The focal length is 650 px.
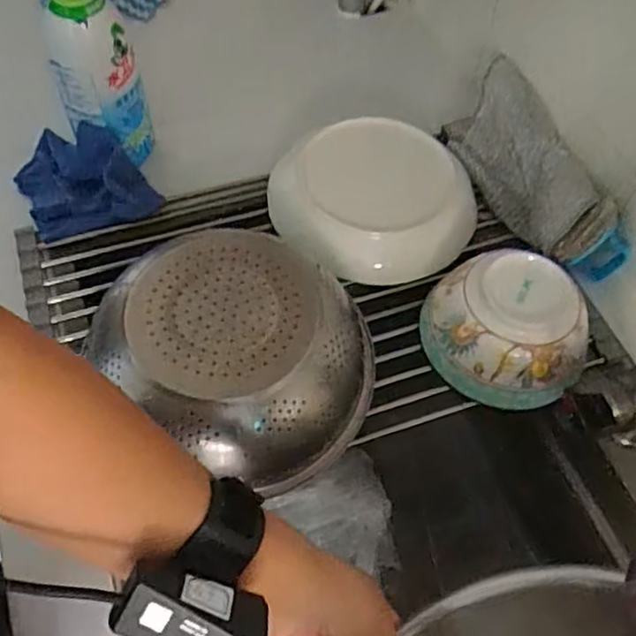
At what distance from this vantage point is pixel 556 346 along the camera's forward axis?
497mm

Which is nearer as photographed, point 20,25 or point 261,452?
point 261,452

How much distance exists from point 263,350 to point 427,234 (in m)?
0.21

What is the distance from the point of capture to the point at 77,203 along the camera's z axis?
612mm

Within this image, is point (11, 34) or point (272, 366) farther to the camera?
point (11, 34)

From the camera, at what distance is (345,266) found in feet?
1.98

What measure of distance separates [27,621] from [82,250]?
31.4cm

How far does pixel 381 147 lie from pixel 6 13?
2.700 feet

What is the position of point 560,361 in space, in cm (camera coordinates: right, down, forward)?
(18.6, 3.4, 50.1)

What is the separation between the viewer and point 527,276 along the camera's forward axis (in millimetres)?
516

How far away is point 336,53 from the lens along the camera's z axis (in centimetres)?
81.8

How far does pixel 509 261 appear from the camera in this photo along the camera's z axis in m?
0.52

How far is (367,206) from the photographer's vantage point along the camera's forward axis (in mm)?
586

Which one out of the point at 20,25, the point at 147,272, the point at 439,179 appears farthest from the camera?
the point at 20,25

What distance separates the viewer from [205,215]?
0.63 m

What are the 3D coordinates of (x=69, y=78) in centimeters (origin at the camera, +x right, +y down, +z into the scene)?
(-22.1, -21.3, 58.0)

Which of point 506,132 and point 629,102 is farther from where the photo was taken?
point 506,132

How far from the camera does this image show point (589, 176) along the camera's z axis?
58.6cm

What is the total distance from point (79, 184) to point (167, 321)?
232 millimetres

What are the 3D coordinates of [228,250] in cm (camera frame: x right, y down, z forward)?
(-7.0, -5.2, 50.6)

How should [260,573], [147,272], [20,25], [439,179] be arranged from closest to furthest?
[260,573]
[147,272]
[439,179]
[20,25]

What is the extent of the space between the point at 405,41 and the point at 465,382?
1.499 feet

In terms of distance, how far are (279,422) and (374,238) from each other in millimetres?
209
